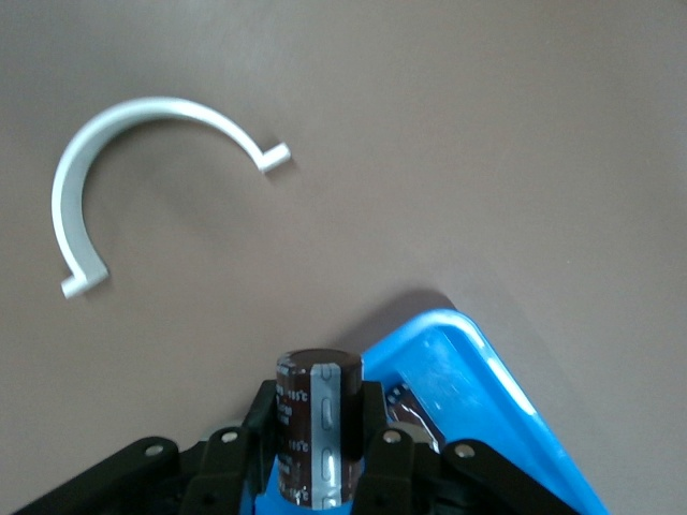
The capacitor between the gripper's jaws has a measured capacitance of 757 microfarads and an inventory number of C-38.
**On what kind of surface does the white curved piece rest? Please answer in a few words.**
A plain greyish-beige surface

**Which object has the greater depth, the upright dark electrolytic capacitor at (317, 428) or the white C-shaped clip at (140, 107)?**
the white C-shaped clip

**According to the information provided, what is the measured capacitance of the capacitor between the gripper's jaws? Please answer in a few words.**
757 microfarads

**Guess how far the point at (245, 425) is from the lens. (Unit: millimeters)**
127mm

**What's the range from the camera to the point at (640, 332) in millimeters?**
371mm

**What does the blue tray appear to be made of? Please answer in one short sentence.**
The blue tray appears to be made of plastic.

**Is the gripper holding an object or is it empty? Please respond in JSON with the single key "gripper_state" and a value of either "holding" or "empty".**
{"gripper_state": "holding"}

